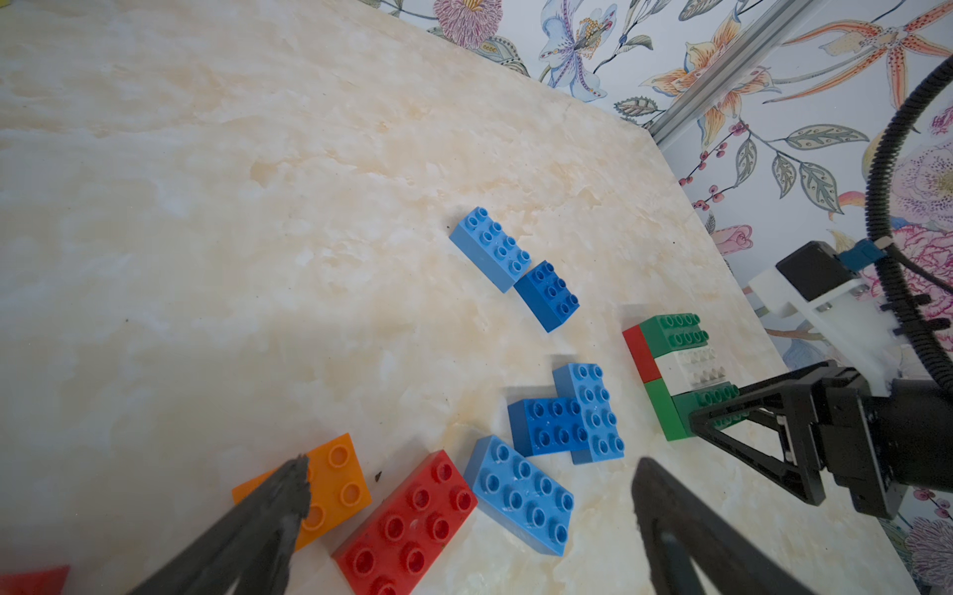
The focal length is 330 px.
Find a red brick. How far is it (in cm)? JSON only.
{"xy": [407, 519], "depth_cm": 15.2}
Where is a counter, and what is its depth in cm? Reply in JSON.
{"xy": [258, 232], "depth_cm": 20.0}
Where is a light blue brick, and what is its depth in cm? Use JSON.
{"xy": [517, 497], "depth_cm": 18.1}
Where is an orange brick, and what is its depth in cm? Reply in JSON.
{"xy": [335, 484], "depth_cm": 14.6}
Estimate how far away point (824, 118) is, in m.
0.492
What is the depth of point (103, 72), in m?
0.199
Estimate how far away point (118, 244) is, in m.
0.165
